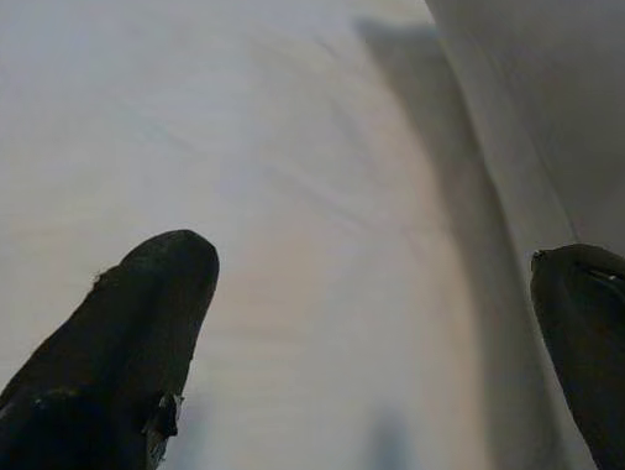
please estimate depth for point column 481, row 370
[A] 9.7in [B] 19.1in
[A] 9.7in
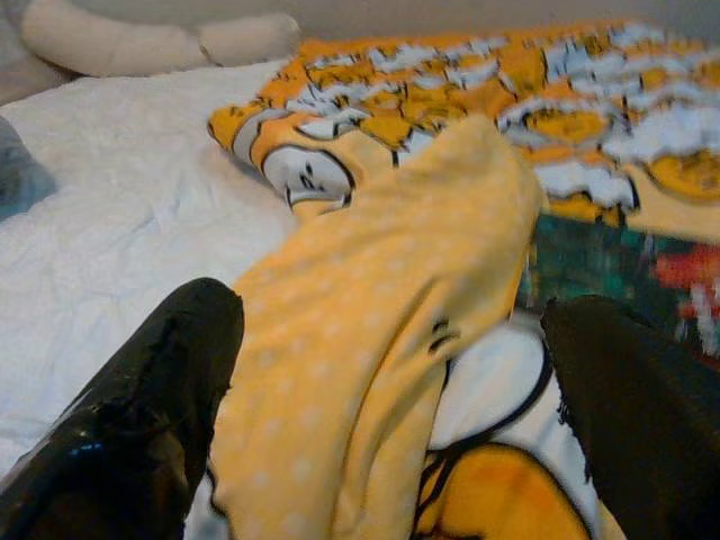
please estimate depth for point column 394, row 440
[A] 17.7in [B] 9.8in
[B] 9.8in
